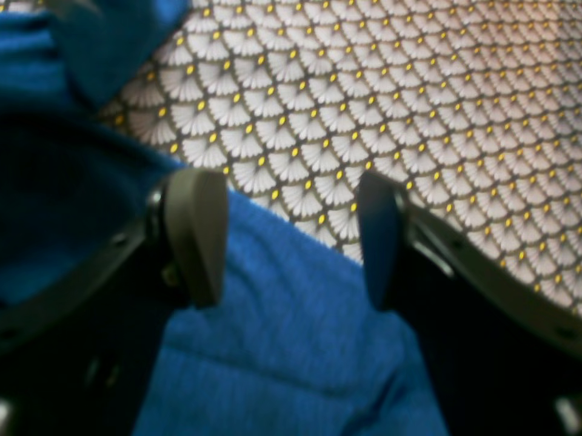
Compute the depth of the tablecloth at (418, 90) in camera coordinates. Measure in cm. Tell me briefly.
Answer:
Maybe 30 cm.
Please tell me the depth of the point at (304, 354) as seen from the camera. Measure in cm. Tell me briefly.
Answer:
Approximately 21 cm.
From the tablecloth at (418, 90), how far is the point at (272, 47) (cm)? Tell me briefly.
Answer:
About 14 cm apart.
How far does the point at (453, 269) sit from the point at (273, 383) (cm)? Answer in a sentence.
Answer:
It's about 15 cm.
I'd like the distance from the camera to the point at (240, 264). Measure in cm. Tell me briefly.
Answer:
21 cm, roughly.
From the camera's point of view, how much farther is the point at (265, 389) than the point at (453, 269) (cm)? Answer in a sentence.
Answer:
The gap is 12 cm.
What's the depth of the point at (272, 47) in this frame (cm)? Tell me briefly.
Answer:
Approximately 27 cm.
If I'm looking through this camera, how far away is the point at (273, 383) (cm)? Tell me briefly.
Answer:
Approximately 19 cm.
